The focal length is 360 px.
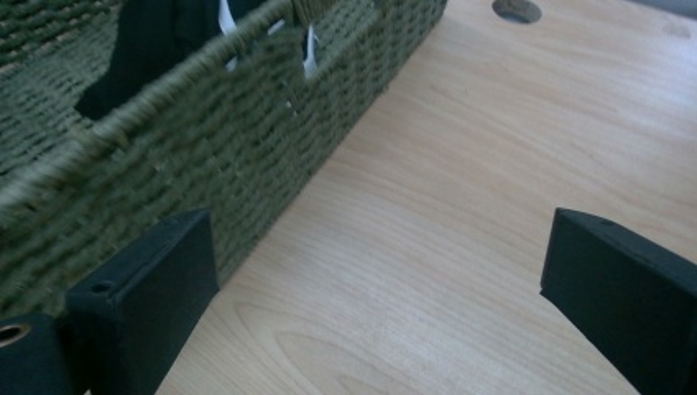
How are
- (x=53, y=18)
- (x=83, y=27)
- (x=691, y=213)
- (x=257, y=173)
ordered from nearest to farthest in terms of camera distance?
(x=257, y=173)
(x=691, y=213)
(x=53, y=18)
(x=83, y=27)

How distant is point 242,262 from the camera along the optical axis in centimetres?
21.0

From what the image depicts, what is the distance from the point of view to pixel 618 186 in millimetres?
249

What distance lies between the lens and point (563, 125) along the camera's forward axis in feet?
0.911

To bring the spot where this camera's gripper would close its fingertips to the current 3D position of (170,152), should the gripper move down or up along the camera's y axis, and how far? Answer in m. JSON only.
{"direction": "up", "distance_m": 0.024}

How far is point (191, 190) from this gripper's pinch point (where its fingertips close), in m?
0.079

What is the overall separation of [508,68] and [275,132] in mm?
237

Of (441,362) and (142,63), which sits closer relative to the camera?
(441,362)

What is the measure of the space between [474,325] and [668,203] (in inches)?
6.76

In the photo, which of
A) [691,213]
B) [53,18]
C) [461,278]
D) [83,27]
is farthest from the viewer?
[83,27]

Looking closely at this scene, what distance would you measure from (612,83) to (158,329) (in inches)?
14.89

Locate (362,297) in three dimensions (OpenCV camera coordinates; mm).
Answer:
(9, 56, 203)

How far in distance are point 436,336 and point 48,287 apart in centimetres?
17.1

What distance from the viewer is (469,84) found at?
11.72 inches

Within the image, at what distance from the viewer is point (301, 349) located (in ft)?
0.613

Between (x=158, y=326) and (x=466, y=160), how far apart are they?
231mm

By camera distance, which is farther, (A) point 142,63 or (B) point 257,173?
(A) point 142,63

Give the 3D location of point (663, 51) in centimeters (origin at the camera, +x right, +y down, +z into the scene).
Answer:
(29.5, -13.7, 33.1)

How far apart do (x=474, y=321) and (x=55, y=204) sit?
0.638 feet

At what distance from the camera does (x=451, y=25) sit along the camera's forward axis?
341 millimetres

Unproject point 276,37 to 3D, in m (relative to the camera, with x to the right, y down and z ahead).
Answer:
(-0.029, -0.067, 0.148)

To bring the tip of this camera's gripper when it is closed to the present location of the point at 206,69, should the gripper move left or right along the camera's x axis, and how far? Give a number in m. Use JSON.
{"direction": "left", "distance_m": 0.058}

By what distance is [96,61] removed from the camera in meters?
0.290

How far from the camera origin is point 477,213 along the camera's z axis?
23.4cm

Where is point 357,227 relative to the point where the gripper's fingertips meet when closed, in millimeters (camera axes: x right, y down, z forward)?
(-2, 10, 112)

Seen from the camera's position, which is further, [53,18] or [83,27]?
[83,27]

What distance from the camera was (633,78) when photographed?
31.0 centimetres
